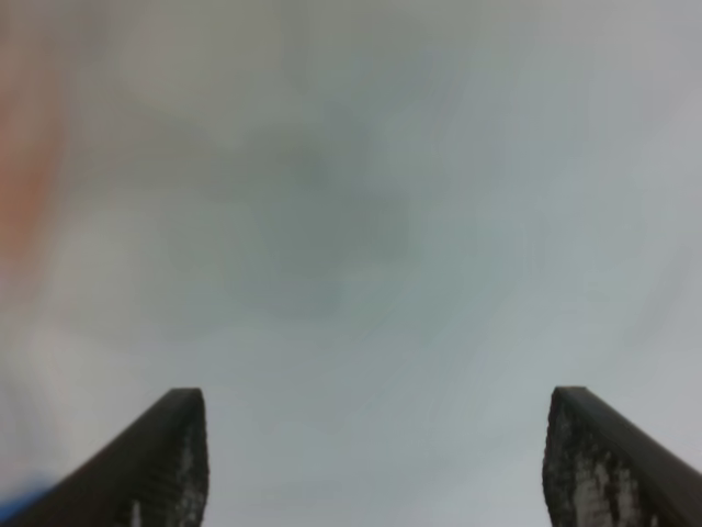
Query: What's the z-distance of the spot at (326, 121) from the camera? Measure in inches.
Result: 7.6 in
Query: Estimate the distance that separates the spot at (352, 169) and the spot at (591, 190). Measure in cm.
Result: 7.1 cm
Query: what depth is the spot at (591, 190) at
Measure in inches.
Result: 7.7 in
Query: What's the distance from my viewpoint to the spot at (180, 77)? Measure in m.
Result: 0.193 m
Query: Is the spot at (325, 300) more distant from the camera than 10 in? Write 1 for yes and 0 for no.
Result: 0
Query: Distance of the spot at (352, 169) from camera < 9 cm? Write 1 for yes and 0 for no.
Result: 0
